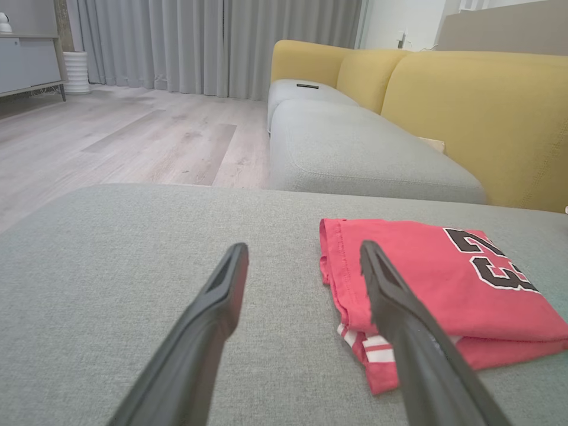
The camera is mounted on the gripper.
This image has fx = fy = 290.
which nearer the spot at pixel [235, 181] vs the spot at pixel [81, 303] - The spot at pixel [81, 303].
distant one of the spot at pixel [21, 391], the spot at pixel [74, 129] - The spot at pixel [74, 129].
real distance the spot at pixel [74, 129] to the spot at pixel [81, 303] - 2.1 meters.
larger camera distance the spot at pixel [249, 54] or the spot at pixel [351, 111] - The spot at pixel [249, 54].
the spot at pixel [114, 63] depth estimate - 3.4 meters.
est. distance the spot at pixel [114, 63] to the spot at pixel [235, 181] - 3.1 meters.
